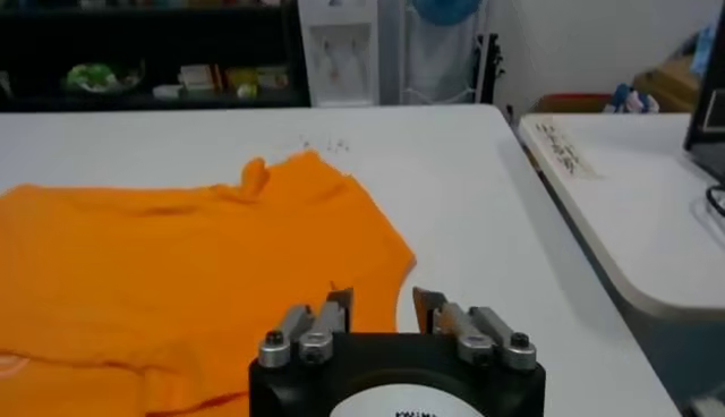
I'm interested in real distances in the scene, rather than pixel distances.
How much is the distance from the point at [684, 156] to the point at [316, 296]?
=> 473 mm.
delta depth the point at [684, 156] vs the point at [607, 376]?
=> 172 mm.
Depth reading at the point at [316, 296]?
=> 357 mm.
what is distance of the point at [68, 221] to the camera
=> 465 mm.
